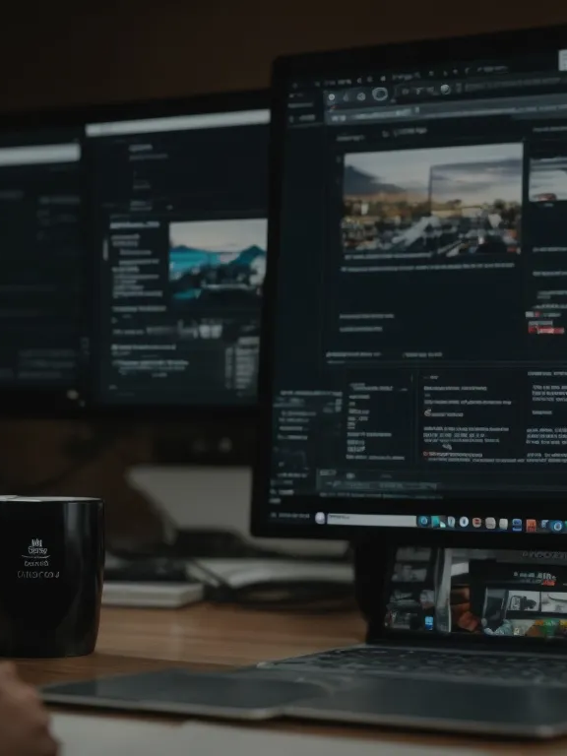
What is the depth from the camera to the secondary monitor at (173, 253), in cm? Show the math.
Opposite edges: (177, 100), (183, 411)
True size parallel to the image plane ≈ 28.8 cm
Apparent size = √((183 − 177)² + (411 − 100)²) = 311 px
Focal length ≈ 1600 px
Distance = focal length × true size / apparent size = 1600 × 28.8 / 311 = 148.2 cm
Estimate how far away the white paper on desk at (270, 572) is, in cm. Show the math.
Opposite edges: (191, 573), (353, 573)
True size parallel to the image plane ≈ 15.0 cm
Apparent size = 353 − 191 = 162 px
Distance = focal length × true size / apparent size = 1600 × 15.0 / 162 = 148.1 cm
